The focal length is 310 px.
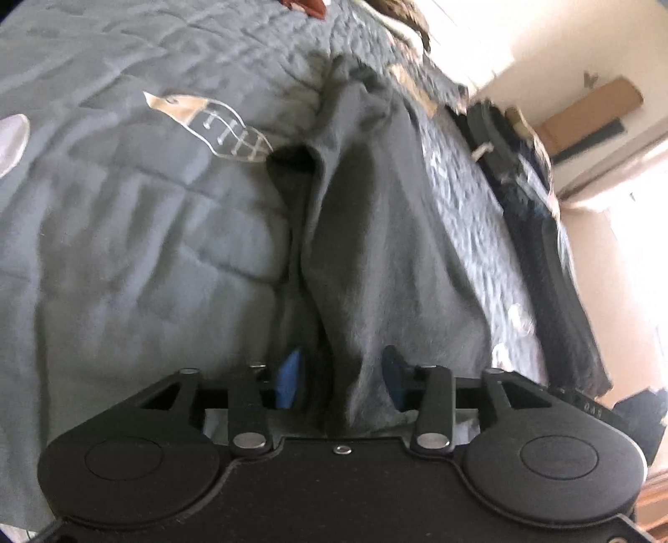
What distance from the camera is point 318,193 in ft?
0.67

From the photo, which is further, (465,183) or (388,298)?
(465,183)

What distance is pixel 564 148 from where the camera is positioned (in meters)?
1.50

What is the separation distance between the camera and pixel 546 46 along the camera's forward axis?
1.17m

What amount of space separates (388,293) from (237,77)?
221 millimetres

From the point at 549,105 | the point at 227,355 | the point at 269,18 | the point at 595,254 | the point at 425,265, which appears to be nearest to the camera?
the point at 227,355

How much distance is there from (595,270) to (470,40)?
140.8 cm

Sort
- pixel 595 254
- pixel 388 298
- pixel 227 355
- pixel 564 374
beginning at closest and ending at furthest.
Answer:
pixel 227 355, pixel 388 298, pixel 564 374, pixel 595 254

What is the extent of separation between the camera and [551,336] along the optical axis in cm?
52.7

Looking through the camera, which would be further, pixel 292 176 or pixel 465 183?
pixel 465 183

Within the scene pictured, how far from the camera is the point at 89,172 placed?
0.11 m

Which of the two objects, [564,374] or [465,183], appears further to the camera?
[465,183]

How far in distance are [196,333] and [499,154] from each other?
85.4 centimetres

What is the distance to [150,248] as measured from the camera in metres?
0.13

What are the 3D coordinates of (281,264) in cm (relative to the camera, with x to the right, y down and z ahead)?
(-3.6, -0.7, 18.5)

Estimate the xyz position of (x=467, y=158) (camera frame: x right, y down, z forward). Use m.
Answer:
(0.324, -0.303, 0.719)

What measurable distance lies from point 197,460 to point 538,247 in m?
0.76

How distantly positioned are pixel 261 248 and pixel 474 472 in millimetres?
157

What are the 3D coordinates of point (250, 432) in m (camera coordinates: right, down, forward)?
(-0.020, 0.035, 0.061)

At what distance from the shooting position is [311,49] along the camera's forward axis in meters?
0.36

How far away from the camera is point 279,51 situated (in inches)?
11.50

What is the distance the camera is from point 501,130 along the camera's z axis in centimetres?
72.9

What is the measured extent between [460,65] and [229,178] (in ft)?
5.90
